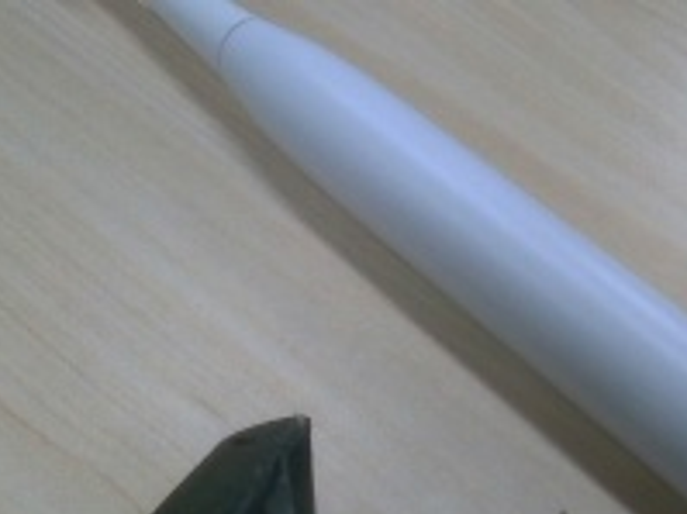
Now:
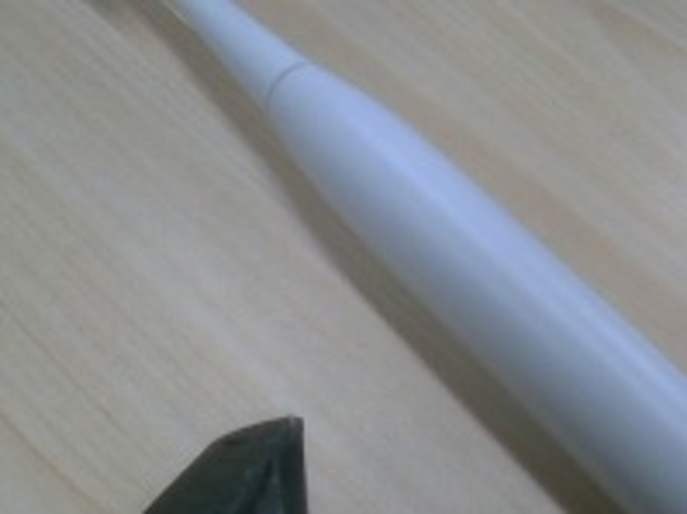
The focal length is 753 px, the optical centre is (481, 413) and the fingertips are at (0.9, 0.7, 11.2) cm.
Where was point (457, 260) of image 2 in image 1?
[416, 192]
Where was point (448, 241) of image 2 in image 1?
[406, 174]
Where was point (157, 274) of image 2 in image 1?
[118, 234]
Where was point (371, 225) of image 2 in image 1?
[328, 168]
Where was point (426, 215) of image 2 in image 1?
[382, 151]
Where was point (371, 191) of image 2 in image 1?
[325, 133]
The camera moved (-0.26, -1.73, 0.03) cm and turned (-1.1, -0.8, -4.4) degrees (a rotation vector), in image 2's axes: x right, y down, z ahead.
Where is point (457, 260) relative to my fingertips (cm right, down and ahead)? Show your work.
Same point in image 1: (416, 192)
Lens distortion: small
Without the rotation = (416, 192) rotated by (1.1, 0.8, 4.4) degrees = (444, 172)
Shift in y = 172 - 260 = -88 px
Pixels from centre = 172 - 413 = -241 px
Depth = (focal length * move down - pixels from centre * move ahead) / shift = (753 * (-1.73) - (-241) * 0.03) / (-88) = (-1302.69 - (-7.23)) / (-88) = -1295.46 / (-88) = 14.7 cm
Right of the camera = (x - centre x) * depth / focal length = (457 - 481) * 14.7 / 753 = -0.5 cm
Down from the camera = (y - centre y) * depth / focal length = (260 - 413) * 14.7 / 753 = -3.0 cm
From the fingertips = (right, down, depth) - fingertips = (-0.5, -3.0, 14.7) - (0.9, 0.7, 11.2) = (-1.4, -3.7, 3.5) cm
Would the fingertips close on that exact spot? no
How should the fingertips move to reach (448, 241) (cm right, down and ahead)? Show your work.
Same point in image 1: (406, 174)
Lens distortion: small
Without the rotation = (406, 174) rotated by (1.1, 0.8, 4.4) degrees = (435, 154)
Shift in y = 154 - 241 = -87 px
Pixels from centre = 154 - 413 = -259 px
Depth = (focal length * move down - pixels from centre * move ahead) / shift = (753 * (-1.73) - (-259) * 0.03) / (-87) = (-1302.69 - (-7.77)) / (-87) = -1294.92 / (-87) = 14.9 cm
Right of the camera = (x - centre x) * depth / focal length = (448 - 481) * 14.9 / 753 = -0.7 cm
Down from the camera = (y - centre y) * depth / focal length = (241 - 413) * 14.9 / 753 = -3.4 cm
From the fingertips = (right, down, depth) - fingertips = (-0.7, -3.4, 14.9) - (0.9, 0.7, 11.2) = (-1.6, -4.1, 3.7) cm
Would the fingertips close on that exact spot? no
